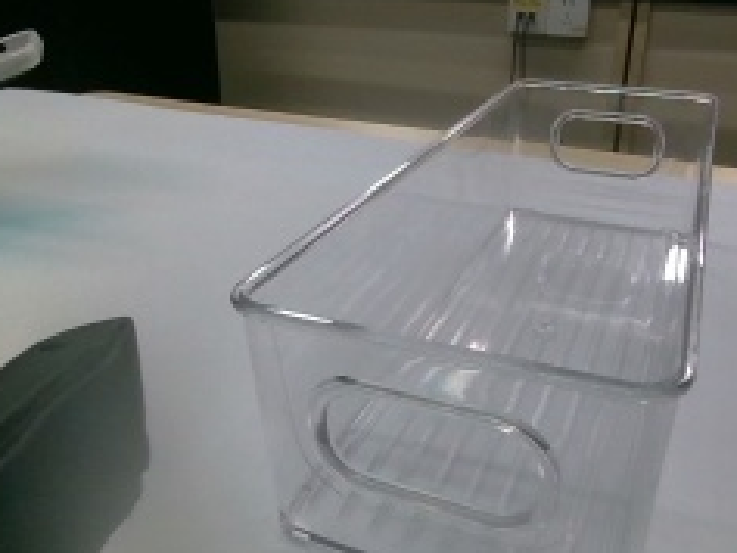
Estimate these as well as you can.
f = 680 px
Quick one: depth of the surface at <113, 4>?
134.2 cm
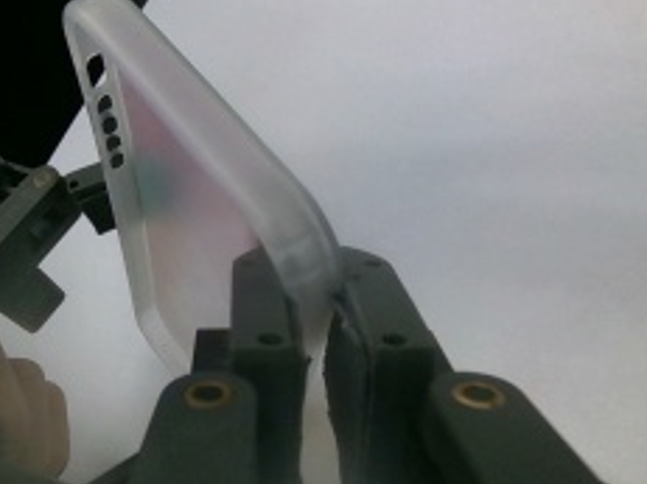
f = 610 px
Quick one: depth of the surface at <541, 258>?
20.5 cm
